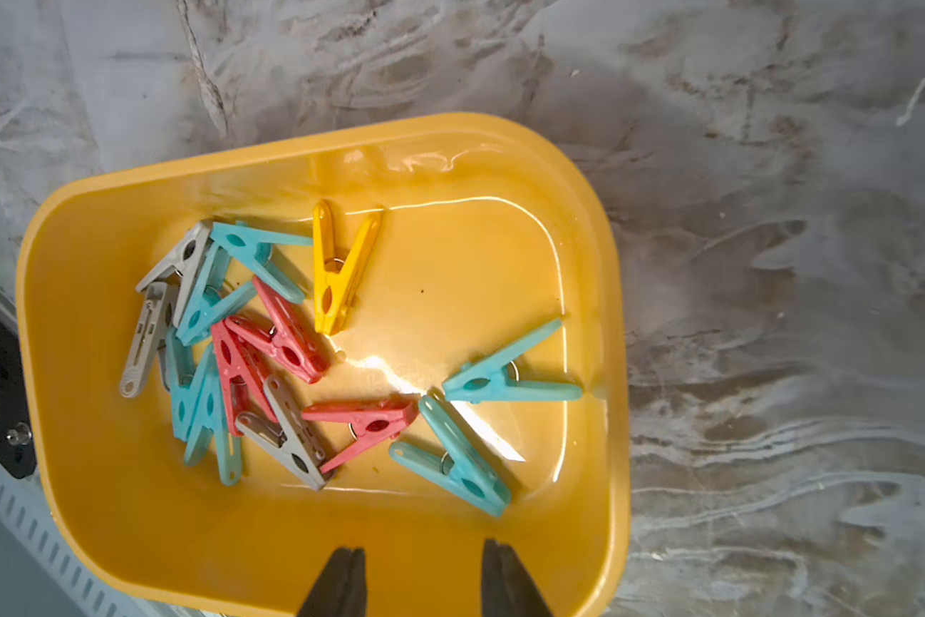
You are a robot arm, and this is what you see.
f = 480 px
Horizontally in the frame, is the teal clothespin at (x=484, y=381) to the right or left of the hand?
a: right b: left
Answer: a
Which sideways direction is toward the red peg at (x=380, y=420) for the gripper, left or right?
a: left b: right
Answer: a
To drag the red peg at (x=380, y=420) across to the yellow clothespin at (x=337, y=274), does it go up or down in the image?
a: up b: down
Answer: a
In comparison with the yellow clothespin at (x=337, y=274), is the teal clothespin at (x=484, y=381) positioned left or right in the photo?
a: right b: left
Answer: a
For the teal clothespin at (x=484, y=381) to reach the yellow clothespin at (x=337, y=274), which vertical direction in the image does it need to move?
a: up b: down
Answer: a
